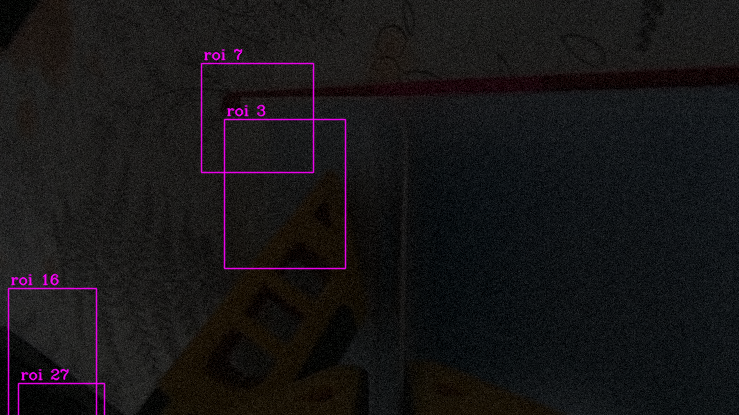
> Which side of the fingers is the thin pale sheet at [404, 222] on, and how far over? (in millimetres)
right 5 millimetres
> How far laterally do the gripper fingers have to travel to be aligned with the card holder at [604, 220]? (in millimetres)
right 40 millimetres
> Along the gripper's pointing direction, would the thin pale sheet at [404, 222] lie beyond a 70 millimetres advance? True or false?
false
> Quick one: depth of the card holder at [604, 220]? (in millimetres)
~101 millimetres
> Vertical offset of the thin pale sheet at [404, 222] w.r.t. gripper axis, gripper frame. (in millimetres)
up 8 millimetres
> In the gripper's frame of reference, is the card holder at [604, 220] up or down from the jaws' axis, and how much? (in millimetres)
up 23 millimetres
